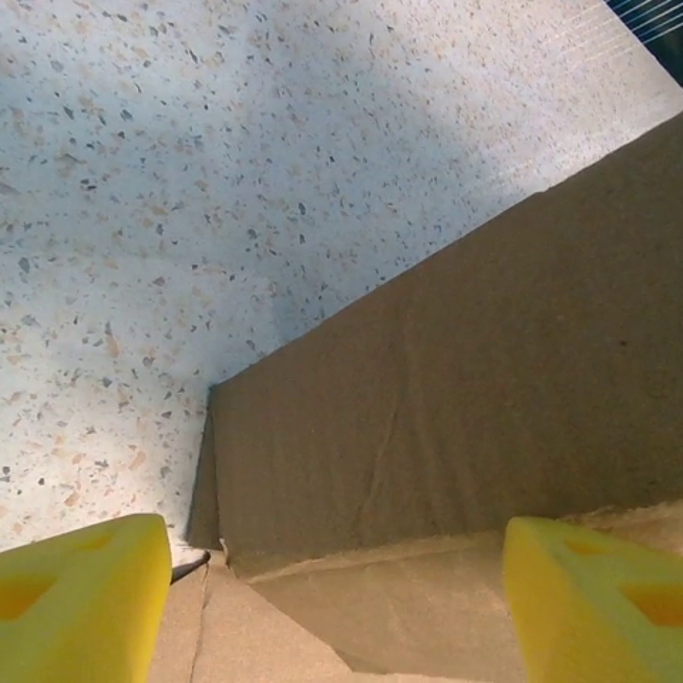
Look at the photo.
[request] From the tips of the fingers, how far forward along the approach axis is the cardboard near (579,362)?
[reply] 0.8 cm
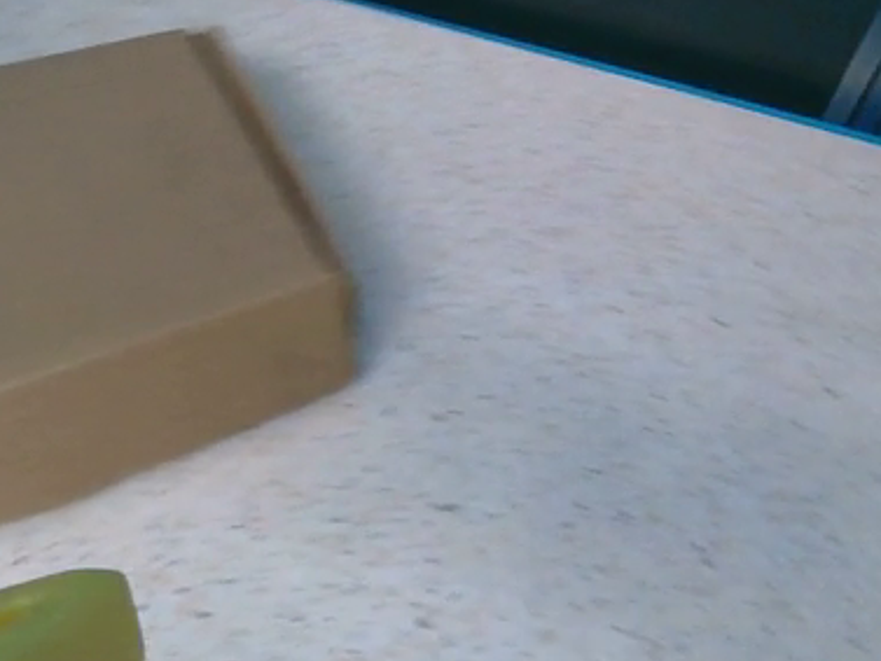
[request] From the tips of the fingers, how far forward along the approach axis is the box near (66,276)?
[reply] 20.9 cm
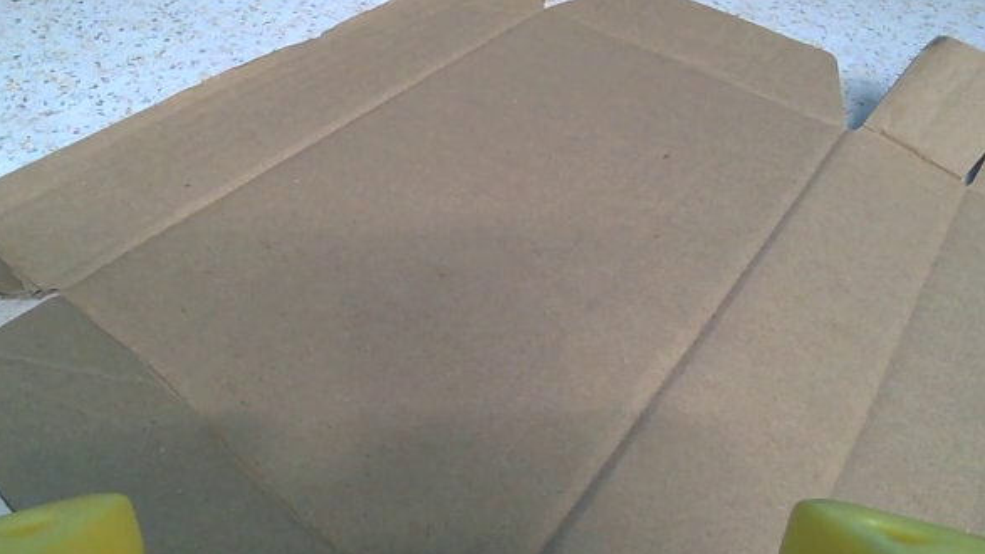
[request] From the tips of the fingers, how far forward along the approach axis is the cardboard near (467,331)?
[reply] 10.7 cm
